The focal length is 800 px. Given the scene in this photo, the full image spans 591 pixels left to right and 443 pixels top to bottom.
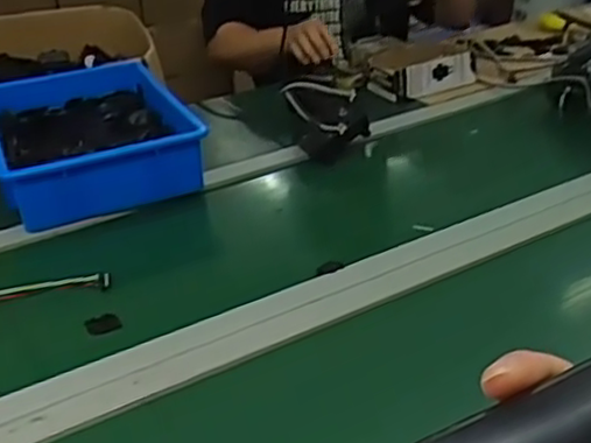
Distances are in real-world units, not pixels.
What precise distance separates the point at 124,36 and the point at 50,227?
83.5cm

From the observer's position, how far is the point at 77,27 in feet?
5.832

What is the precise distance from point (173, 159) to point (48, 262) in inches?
8.67

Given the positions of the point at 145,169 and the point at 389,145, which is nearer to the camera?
the point at 145,169

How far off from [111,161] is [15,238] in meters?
0.158

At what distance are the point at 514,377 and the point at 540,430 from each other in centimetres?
1.5

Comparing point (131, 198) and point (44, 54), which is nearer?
point (131, 198)

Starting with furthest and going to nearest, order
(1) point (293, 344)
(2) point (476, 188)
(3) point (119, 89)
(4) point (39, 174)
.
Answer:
1. (2) point (476, 188)
2. (3) point (119, 89)
3. (4) point (39, 174)
4. (1) point (293, 344)

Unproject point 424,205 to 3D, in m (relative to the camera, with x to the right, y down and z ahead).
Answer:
(0.264, -0.032, 1.624)

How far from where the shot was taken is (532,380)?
0.696ft

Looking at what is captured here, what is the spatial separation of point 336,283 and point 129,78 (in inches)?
27.93

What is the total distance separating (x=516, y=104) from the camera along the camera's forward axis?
1.486 meters

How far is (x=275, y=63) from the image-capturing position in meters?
1.746

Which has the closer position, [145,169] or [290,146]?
[145,169]

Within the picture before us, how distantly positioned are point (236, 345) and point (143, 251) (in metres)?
0.409

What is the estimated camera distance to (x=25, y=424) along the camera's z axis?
0.733 meters

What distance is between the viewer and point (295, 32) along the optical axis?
5.075 ft

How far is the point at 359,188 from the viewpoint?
1673 millimetres

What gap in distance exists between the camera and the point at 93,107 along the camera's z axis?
4.640 feet

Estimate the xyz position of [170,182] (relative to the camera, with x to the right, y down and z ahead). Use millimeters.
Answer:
(-176, -55, 1138)

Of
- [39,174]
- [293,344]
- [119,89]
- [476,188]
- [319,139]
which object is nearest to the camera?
[293,344]

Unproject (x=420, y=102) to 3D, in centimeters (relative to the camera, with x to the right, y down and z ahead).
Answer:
(22.6, -21.6, 143.9)

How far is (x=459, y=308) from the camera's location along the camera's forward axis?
0.943 m
